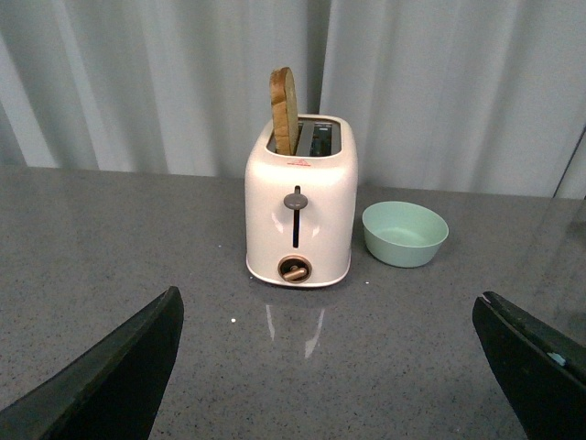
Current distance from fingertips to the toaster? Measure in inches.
10.4 inches
